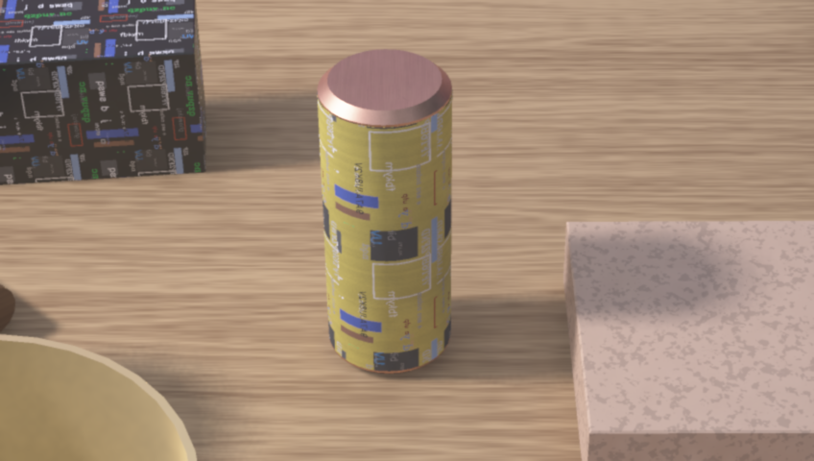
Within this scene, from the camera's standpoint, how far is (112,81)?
83.7 centimetres

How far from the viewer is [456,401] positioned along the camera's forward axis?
0.740m

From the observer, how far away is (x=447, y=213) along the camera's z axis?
2.359 ft

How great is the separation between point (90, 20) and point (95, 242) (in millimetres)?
111

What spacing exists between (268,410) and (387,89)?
0.148 metres

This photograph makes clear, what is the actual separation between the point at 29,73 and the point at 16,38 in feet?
0.078

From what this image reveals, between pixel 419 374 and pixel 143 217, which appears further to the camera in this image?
pixel 143 217

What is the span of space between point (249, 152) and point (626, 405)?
282 mm

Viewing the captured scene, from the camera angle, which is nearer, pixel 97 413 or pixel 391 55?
pixel 97 413

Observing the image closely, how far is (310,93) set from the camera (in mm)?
931

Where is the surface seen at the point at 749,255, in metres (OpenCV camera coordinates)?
(0.148, 0.011, 0.762)

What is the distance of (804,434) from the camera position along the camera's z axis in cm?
67.5

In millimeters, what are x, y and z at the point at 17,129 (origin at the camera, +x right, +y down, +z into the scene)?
(-187, -49, 848)

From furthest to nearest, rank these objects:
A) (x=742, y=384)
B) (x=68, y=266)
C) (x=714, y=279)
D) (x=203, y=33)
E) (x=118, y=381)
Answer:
1. (x=203, y=33)
2. (x=68, y=266)
3. (x=714, y=279)
4. (x=742, y=384)
5. (x=118, y=381)

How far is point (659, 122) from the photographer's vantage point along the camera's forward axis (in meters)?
0.906

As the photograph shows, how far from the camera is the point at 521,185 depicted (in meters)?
0.863

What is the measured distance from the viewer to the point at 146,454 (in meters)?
0.627

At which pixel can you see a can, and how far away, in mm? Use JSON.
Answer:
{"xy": [387, 208], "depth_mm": 696}
